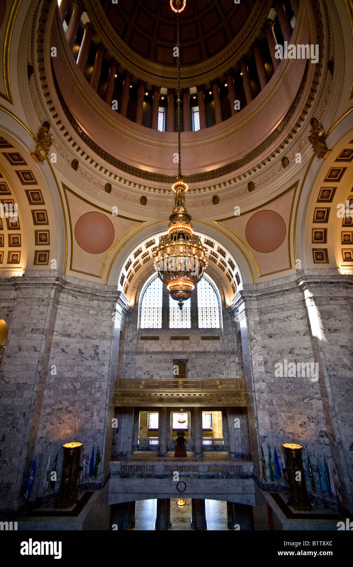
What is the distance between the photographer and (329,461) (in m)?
7.64

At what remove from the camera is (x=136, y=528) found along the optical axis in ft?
33.0

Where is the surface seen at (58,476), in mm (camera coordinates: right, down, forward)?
(-3771, 6147, 8102)

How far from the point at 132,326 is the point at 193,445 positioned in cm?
637

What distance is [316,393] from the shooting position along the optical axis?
8.38 meters

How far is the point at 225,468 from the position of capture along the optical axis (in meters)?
9.66

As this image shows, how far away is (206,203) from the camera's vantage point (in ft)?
39.2

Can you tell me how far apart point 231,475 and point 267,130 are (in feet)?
44.9

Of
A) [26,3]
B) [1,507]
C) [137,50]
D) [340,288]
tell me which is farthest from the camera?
[137,50]

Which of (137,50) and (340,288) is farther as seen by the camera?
(137,50)

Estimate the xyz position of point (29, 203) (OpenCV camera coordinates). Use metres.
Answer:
(-5.31, -2.88, 9.20)

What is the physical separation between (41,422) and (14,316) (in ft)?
11.9

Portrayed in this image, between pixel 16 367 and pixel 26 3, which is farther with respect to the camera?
pixel 16 367

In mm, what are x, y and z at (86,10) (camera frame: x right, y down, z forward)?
(-3782, -11466, 10703)

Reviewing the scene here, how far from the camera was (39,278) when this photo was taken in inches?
362

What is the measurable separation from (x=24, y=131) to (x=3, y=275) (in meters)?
5.01

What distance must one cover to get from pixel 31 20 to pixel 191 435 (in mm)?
15542

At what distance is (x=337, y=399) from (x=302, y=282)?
387 cm

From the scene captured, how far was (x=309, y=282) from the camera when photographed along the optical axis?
29.8 feet

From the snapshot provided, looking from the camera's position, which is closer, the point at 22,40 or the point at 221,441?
the point at 22,40

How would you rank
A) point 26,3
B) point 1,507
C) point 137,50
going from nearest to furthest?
1. point 26,3
2. point 1,507
3. point 137,50

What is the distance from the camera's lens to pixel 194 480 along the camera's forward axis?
9.55 m

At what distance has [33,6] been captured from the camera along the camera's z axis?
5953mm
